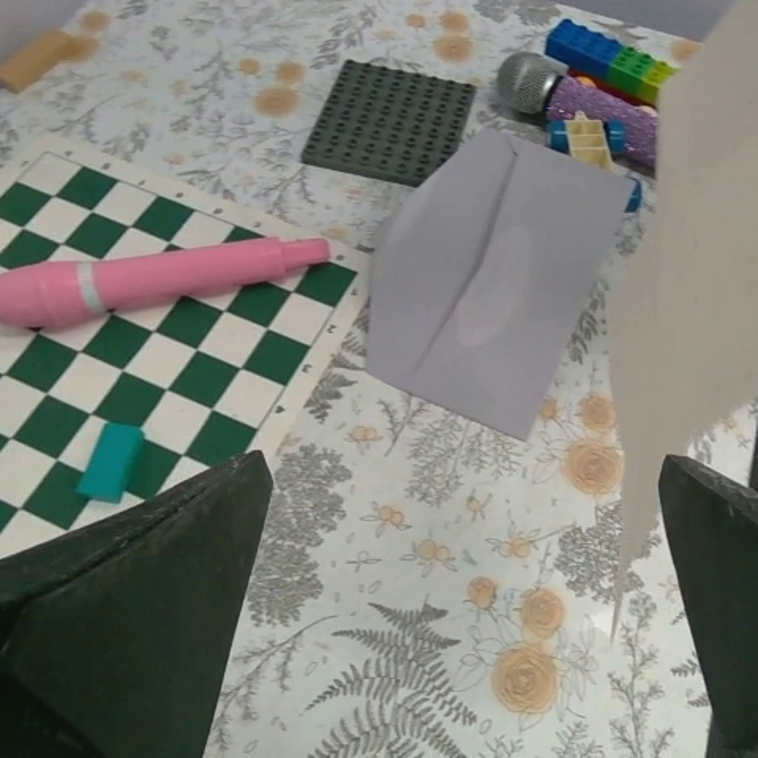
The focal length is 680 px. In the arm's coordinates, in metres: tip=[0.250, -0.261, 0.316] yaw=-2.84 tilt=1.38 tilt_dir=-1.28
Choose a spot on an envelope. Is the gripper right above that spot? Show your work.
Envelope: pixel (495, 243)
Going straight down, the gripper lands at: (439, 659)
Gap right in the image ≈ 0.033 m
Gap up in the image ≈ 0.286 m
Image right, in the arm's axes = (cos(yaw), sin(yaw)) = (cos(-2.84), sin(-2.84)) = (-0.955, -0.297)
Image up, in the arm's axes = (-sin(yaw), cos(yaw)) = (0.297, -0.955)
Move = gap right × image right + gap up × image up = 0.033 × (-0.955, -0.297) + 0.286 × (0.297, -0.955) = (0.053, -0.283) m
New position = tip + move = (0.250, -0.261) + (0.053, -0.283) = (0.303, -0.544) m
Distance to move = √(0.053² + (-0.283)²) = 0.288 m
Lined up (within 0.02 m)? 0.288 ≥ 0.02, so no
